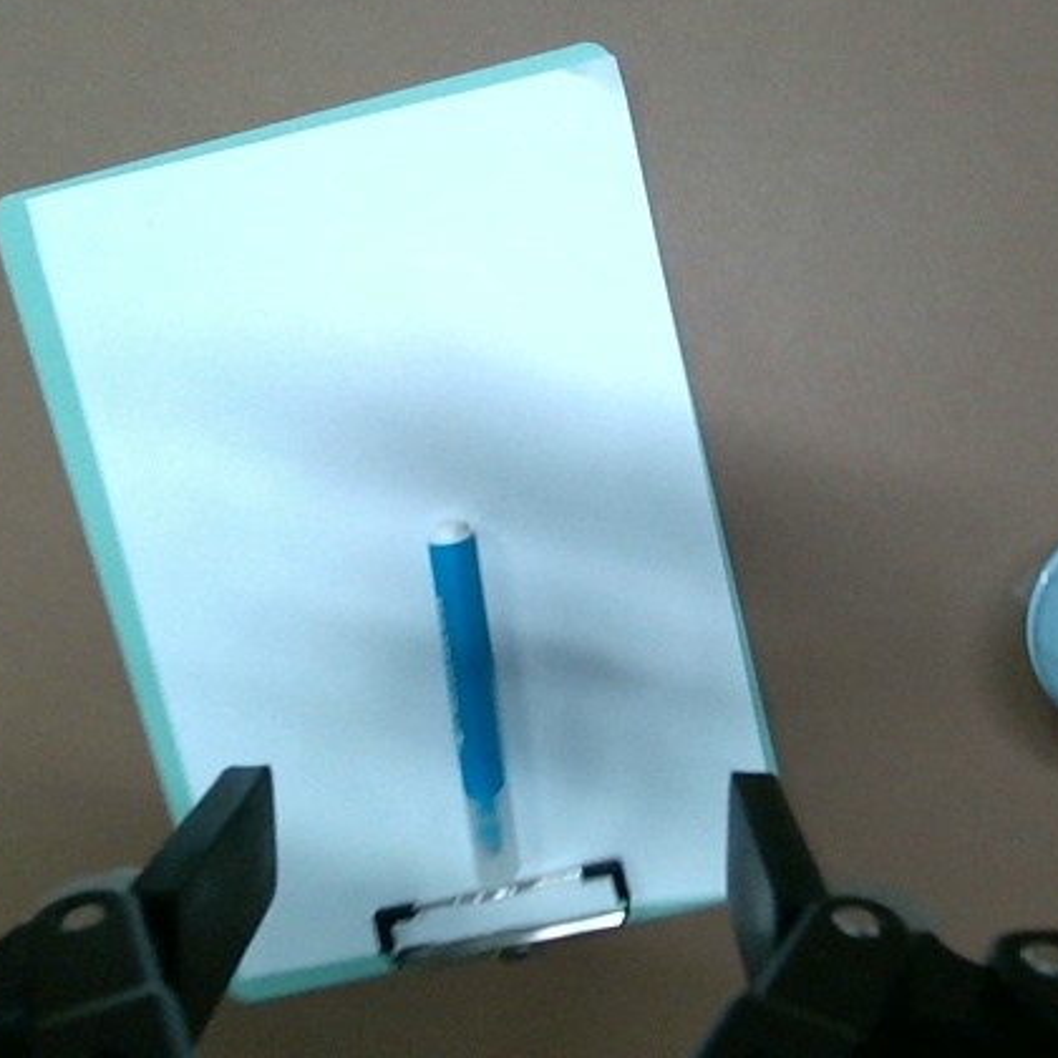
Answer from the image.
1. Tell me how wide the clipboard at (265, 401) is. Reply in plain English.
About 223 millimetres, judging by the image.
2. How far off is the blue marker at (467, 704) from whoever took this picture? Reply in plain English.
It's 342 millimetres away.
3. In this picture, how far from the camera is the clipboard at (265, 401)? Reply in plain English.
Around 343 millimetres.
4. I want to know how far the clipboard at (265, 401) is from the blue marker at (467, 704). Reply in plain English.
Best guess: 128 millimetres.
